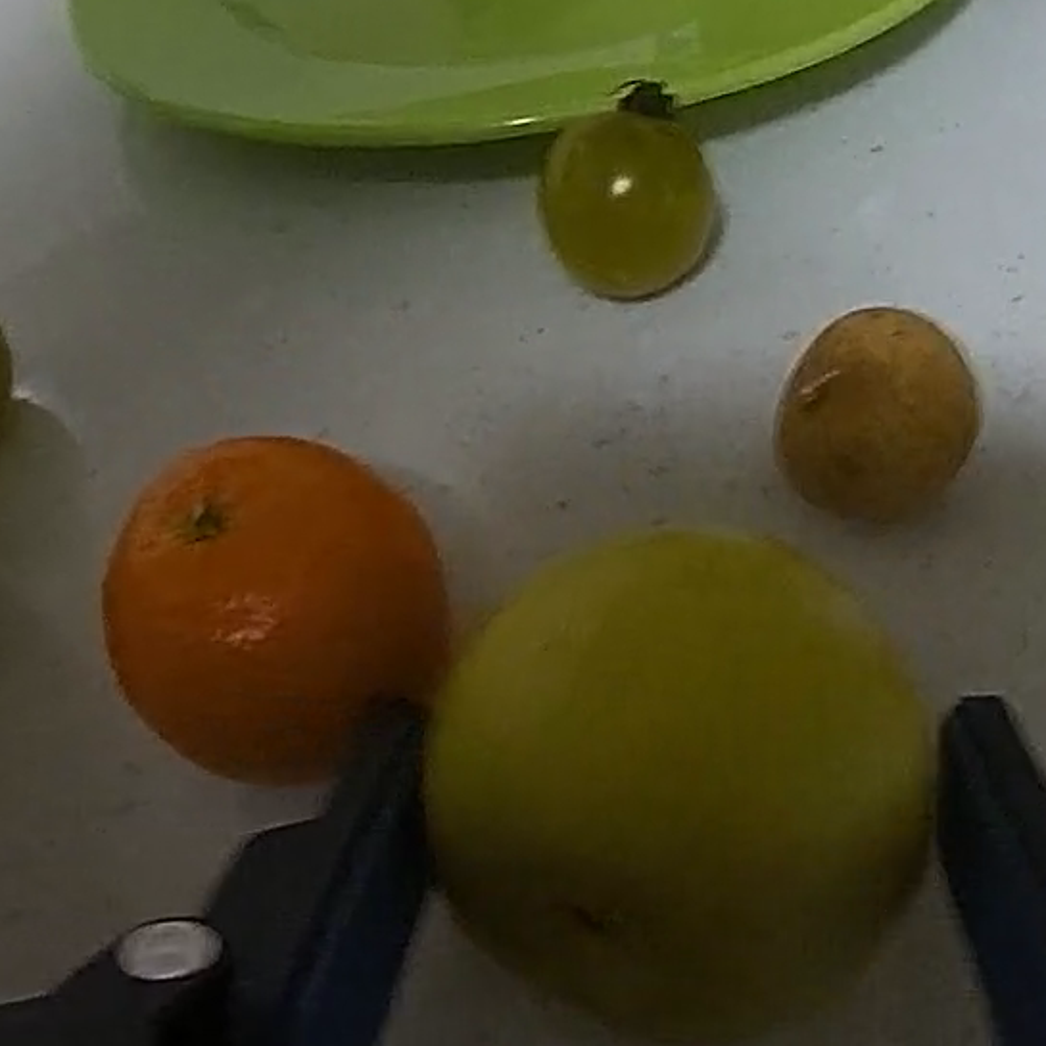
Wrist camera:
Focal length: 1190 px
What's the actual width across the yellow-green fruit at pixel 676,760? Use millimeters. Somewhere near 46 millimeters.
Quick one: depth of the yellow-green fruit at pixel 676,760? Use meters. I'd say 0.094 meters.
